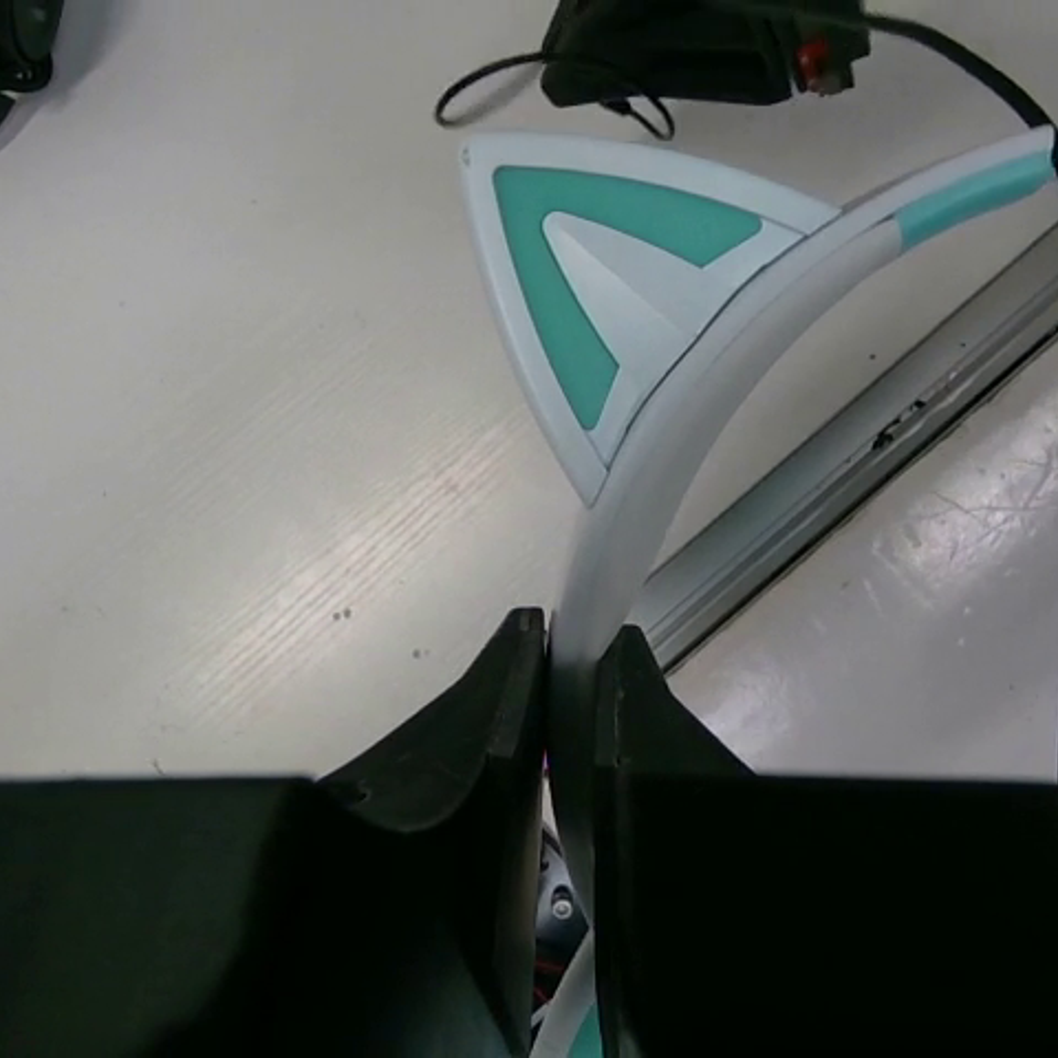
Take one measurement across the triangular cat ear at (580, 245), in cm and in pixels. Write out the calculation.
Physical span: about 4.1 cm
Edges: (463, 146), (692, 340)
Span in pixels = sqrt((692 - 463)^2 + (340 - 146)^2) = 300 px
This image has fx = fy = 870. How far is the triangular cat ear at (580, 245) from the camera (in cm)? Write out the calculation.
Depth = focal length * physical span / span in pixels = 870 * 4.1 / 300 = 11.9 cm
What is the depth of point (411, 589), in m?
0.420
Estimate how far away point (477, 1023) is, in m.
0.069
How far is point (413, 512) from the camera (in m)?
0.418
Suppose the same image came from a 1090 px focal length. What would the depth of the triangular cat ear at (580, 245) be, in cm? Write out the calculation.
Depth = focal length * physical span / span in pixels = 1090 * 4.1 / 300 = 14.9 cm
